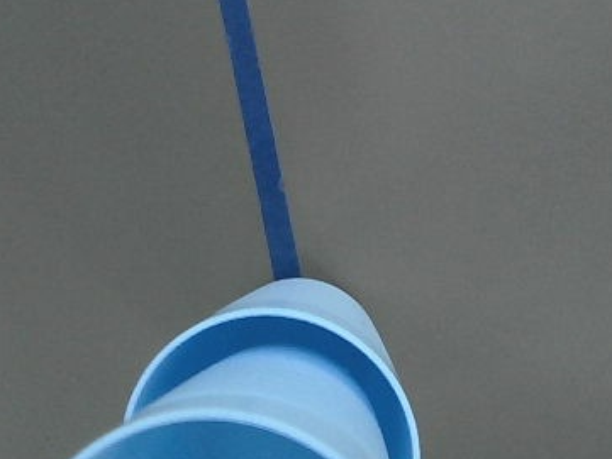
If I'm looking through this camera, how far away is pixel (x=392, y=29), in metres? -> Approximately 0.275 m.
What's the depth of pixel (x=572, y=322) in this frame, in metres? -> Approximately 0.279 m.
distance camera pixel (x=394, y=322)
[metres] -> Approximately 0.285 m.
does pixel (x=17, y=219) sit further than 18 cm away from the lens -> Yes.
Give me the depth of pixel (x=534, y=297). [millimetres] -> Approximately 280 mm.
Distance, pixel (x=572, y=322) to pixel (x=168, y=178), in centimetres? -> Approximately 15.4 cm.
